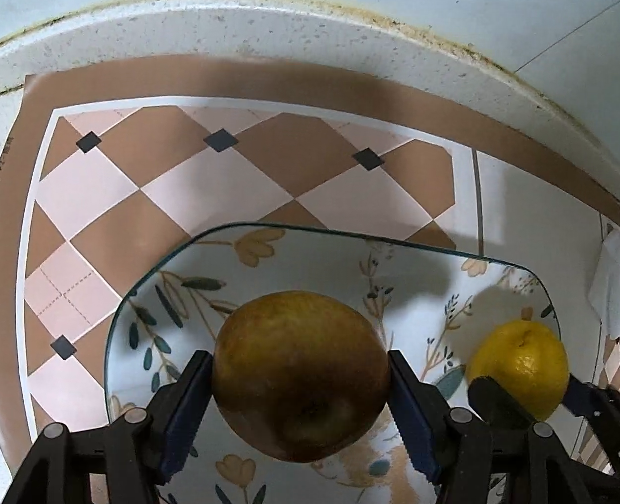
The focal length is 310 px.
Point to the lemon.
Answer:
[521,360]

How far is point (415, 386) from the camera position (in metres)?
0.087

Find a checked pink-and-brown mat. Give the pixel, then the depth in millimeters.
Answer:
(105,215), 135 millimeters

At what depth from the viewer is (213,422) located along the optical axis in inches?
5.02

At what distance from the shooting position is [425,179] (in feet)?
0.571

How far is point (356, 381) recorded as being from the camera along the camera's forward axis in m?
0.086

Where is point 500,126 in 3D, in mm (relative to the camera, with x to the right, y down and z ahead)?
(155, -105, 196)

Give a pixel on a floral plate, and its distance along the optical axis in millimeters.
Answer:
(319,264), 136 millimeters

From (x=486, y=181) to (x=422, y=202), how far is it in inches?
2.51

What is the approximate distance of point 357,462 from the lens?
13.9 centimetres

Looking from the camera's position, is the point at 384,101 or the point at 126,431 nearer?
the point at 126,431

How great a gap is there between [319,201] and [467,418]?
0.123 m

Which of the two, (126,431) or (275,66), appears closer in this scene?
(126,431)

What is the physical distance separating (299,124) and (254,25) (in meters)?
0.066

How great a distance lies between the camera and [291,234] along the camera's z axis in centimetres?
12.6

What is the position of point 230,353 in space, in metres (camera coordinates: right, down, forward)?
(-0.025, 0.031, 0.089)

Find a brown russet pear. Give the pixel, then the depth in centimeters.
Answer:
(293, 374), 8.2 centimeters

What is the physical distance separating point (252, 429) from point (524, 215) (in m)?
0.232

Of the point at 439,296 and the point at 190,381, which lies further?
the point at 439,296

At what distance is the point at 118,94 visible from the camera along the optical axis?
141 mm

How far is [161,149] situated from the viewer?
0.144 metres
